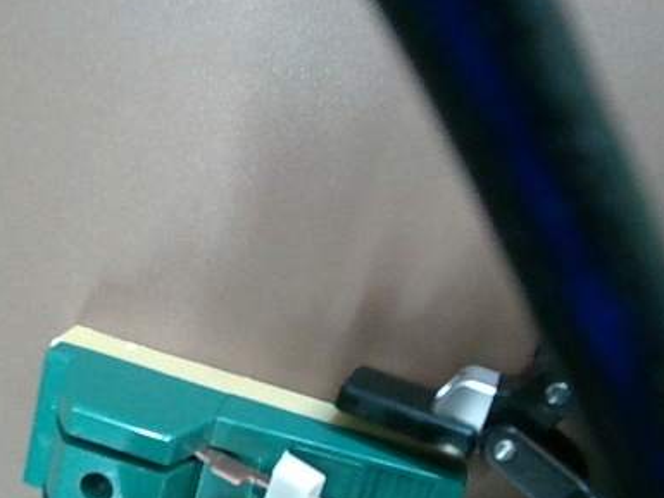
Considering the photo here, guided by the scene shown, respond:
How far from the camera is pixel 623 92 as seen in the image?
0.18 metres

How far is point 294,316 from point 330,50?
0.235ft

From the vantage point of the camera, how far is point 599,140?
0.557ft

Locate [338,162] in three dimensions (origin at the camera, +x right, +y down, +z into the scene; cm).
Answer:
(0.1, -2.3, 18.3)

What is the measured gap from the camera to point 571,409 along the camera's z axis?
15.6cm

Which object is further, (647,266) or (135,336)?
(135,336)

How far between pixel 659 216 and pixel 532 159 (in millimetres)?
43

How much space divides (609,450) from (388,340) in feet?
0.22

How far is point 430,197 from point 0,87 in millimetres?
124

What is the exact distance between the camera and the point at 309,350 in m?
0.19

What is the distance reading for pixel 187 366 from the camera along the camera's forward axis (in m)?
0.19

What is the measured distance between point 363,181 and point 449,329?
47mm

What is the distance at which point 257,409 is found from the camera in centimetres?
17.3

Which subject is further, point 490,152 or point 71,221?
point 71,221

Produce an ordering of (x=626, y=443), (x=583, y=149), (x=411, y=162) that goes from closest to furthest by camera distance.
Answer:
1. (x=626, y=443)
2. (x=583, y=149)
3. (x=411, y=162)

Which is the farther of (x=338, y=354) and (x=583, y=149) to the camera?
(x=338, y=354)

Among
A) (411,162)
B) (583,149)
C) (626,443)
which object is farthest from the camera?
(411,162)

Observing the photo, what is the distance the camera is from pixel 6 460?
20.2cm

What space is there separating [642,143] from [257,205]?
99 millimetres

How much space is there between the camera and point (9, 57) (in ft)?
0.60

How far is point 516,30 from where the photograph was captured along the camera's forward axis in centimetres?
16.7

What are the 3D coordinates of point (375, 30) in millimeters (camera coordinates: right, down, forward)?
(10, -55, 178)

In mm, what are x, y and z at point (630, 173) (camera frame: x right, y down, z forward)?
(75, -19, 179)
